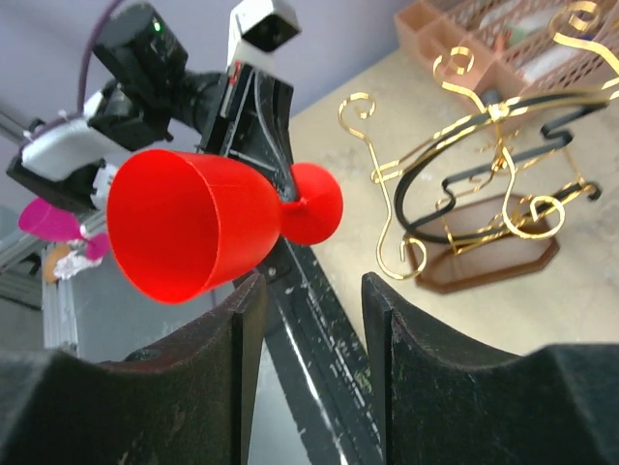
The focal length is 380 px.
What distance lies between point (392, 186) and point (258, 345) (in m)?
0.623

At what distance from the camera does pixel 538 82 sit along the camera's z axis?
60.7 cm

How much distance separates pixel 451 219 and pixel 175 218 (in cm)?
51.3

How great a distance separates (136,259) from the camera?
22.1 cm

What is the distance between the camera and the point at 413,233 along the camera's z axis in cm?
53.9

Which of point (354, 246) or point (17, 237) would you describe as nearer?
point (354, 246)

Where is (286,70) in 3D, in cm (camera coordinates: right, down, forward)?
(-6.4, -36.4, 82.4)

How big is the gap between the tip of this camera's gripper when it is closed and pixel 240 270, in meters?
0.072

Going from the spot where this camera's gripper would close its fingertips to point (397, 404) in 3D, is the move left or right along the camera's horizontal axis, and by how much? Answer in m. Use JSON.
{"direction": "right", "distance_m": 0.019}

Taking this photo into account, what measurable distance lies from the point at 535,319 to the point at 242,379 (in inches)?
22.01

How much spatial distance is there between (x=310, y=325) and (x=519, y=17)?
2.216ft

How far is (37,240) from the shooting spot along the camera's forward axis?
3.578 ft

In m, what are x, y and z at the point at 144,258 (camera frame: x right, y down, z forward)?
(-0.102, 0.012, 0.224)

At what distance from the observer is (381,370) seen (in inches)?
4.05

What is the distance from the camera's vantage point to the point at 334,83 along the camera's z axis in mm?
894

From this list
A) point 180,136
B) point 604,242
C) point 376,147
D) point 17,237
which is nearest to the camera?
point 604,242

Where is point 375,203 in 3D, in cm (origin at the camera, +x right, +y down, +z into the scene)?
(11.1, -6.3, 70.8)

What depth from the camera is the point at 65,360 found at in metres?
0.035

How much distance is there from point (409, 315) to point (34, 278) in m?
1.451

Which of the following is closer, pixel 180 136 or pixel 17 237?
pixel 180 136

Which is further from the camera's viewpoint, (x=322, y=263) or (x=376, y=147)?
(x=376, y=147)

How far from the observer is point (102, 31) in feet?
1.111

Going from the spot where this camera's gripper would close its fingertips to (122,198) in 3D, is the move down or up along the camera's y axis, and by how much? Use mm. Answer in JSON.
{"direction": "up", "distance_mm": 38}

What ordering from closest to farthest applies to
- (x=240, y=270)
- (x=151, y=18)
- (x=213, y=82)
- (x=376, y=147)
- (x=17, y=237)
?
(x=240, y=270), (x=151, y=18), (x=213, y=82), (x=376, y=147), (x=17, y=237)

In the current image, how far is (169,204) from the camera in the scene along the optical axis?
23.2cm

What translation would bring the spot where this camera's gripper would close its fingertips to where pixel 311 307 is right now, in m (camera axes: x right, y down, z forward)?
(-0.006, 0.106, 0.517)

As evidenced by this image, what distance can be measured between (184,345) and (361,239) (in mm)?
620
